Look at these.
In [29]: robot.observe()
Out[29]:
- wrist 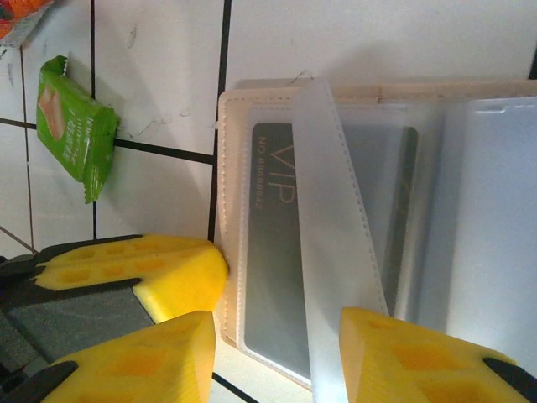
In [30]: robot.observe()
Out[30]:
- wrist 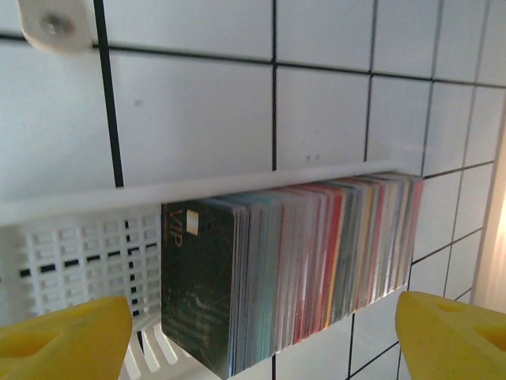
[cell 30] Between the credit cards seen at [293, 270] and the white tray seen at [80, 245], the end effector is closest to the credit cards.
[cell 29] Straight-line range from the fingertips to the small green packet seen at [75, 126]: 0.150 meters.
